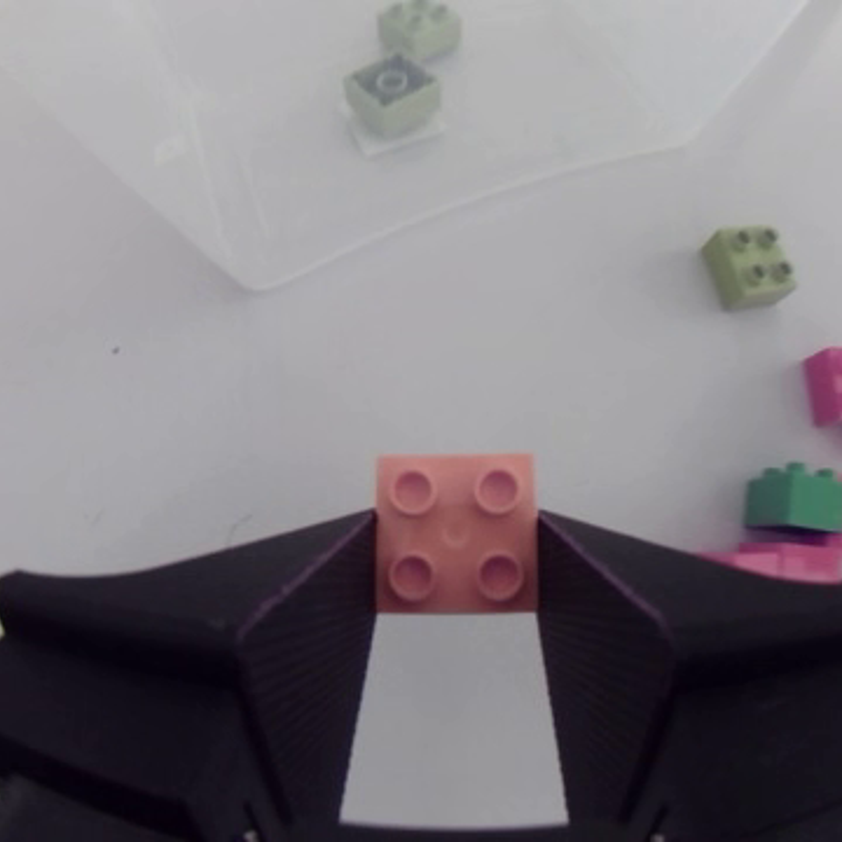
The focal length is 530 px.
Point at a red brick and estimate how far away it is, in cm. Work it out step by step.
Location: (457, 534)
Edge pixels: (456, 454), (456, 613)
Span in pixels = 613 - 454 = 159 px
Actual span ~ 3.1 cm
Distance from the camera = focal length * actual span / span in pixels = 530 * 3.1 / 159 = 10.3 cm
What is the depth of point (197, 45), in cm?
8.1
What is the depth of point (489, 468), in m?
0.099
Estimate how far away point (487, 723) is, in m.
0.158
